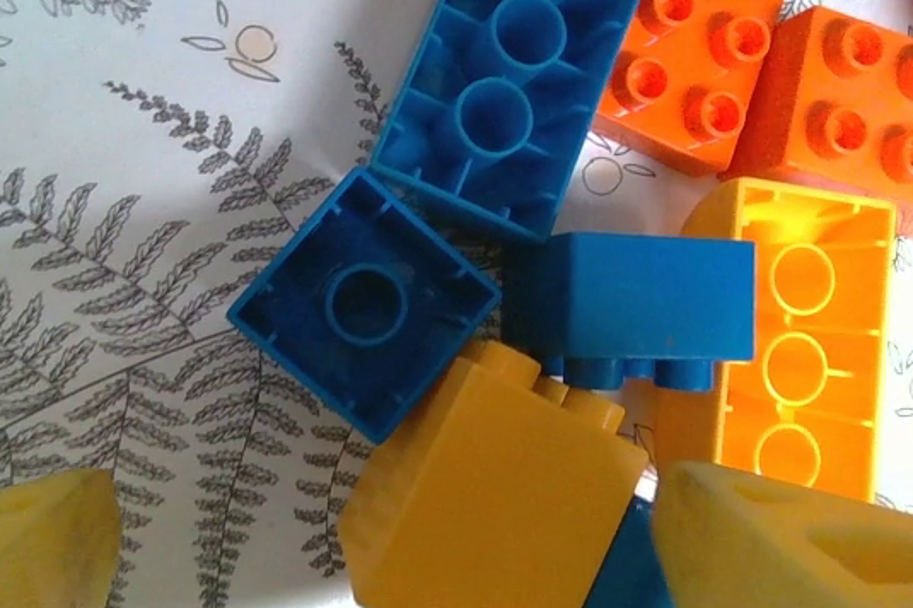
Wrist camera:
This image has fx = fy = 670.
Q1. to point at the red-orange lego at (683, 79) how must the gripper move in left right and up down
(in centimeters) Roughly is fine. Don't use digits.
A1. Right six centimetres and up five centimetres.

Q2. to point at the small blue brick at (608, 309) how must the gripper move in left right and up down
(in centimeters) Roughly is fine. Don't use digits.
A2. Right three centimetres and up two centimetres.

Q3. The blue lego at (369, 303) - up or down from the gripper axis in the wrist image?
A3. Up.

Q4. How far forward of the tool tip is the small blue brick at (608, 309), along the tool axis, in centimeters? Roughly is fine. Don't use digits.
A4. Two centimetres.

Q5. how much further forward from the fingertips to the red-orange lego at (683, 79)
(in centimeters) Roughly is fine. Don't use digits.
A5. Six centimetres.

